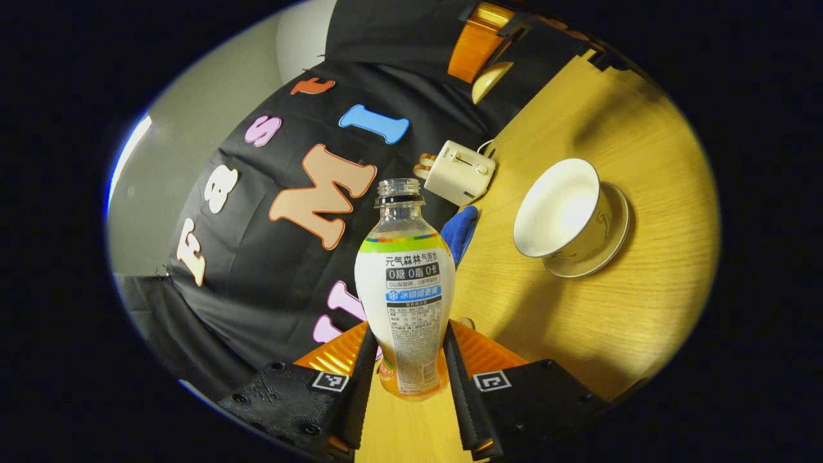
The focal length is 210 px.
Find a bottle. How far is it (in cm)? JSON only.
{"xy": [404, 262], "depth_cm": 9.1}
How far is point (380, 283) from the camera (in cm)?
9.1
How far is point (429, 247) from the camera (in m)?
0.10
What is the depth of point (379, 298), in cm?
9.2
